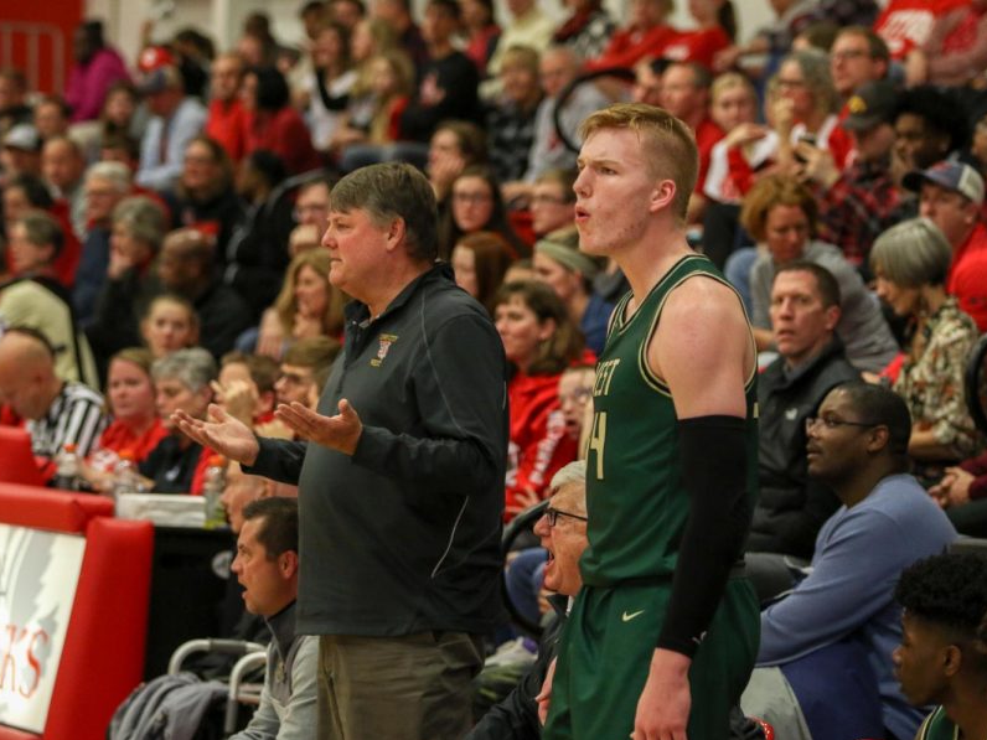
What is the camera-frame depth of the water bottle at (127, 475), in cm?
1632.8
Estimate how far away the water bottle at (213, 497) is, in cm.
1432.8
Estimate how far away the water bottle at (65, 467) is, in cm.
1670.3
